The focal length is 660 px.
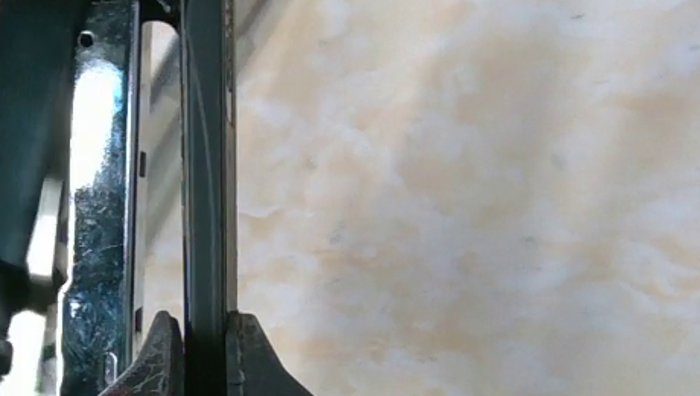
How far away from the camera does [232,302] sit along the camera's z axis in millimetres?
129

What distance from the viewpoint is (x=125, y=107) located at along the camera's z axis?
0.134 m

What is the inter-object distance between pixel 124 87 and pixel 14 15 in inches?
1.05

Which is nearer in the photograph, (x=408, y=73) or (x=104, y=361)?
(x=104, y=361)

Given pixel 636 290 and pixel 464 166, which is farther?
pixel 464 166

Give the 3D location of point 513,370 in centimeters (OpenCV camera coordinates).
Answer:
(5.6, 6.0, 23.8)

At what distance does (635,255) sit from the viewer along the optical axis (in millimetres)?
235

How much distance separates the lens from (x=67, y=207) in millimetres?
130

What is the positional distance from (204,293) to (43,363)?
41mm

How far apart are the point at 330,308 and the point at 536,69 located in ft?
0.406

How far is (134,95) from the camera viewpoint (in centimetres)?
13.4

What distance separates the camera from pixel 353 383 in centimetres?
26.2

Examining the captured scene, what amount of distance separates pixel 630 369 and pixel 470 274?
0.060 metres

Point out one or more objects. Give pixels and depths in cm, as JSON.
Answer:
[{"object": "chrome magazine channel", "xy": [101, 201], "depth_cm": 13.2}, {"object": "stapler", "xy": [207, 95], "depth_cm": 13.0}]

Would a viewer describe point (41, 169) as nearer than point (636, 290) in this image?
Yes

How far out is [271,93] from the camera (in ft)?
1.088

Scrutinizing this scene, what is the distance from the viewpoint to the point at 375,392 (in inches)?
10.13

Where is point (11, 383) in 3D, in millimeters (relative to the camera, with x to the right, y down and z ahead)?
(-73, 40, 130)
